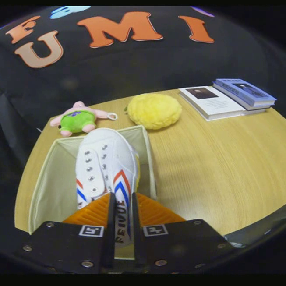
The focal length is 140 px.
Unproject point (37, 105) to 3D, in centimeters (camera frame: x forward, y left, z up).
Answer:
(69.6, 64.9, 28.2)

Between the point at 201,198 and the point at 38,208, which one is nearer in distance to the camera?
the point at 38,208

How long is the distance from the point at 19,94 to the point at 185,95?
0.939 m

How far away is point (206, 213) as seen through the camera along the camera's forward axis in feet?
0.800

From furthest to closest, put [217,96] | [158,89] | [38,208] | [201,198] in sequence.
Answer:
[158,89]
[217,96]
[201,198]
[38,208]

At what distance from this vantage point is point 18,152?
71.5 centimetres

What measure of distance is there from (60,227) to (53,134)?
0.591 m

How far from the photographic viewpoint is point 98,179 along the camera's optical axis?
0.148 metres

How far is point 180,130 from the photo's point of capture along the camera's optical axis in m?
0.429

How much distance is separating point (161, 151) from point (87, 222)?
12.50 inches

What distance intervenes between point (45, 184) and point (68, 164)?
87mm

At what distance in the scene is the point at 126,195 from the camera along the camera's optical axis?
0.141m

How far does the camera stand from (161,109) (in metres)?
0.392

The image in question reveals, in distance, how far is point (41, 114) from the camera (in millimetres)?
752

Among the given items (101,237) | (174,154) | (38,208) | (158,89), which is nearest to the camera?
(101,237)

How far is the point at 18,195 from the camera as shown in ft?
1.026

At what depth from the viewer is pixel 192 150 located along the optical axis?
1.203 feet

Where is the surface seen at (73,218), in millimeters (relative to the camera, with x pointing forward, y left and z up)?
(82, 49, -64)

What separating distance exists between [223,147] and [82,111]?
18.59 inches

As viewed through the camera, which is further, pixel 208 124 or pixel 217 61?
pixel 217 61

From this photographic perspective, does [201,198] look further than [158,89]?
No

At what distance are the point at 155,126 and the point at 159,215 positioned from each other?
33.9cm

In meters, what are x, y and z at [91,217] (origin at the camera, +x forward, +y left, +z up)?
(0.088, 0.037, -0.063)
